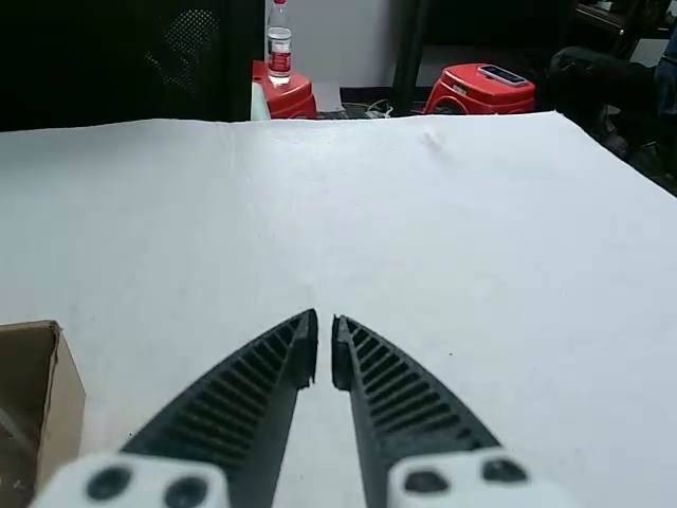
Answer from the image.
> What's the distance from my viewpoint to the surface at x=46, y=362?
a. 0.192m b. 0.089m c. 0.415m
a.
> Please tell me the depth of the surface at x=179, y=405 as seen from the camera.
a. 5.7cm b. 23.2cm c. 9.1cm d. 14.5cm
c.
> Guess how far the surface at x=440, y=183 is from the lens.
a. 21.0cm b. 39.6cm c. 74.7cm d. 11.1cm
b.
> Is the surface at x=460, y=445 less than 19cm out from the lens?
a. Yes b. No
a.
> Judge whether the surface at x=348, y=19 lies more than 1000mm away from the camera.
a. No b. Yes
b.
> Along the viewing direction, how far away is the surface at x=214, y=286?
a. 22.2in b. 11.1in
b.
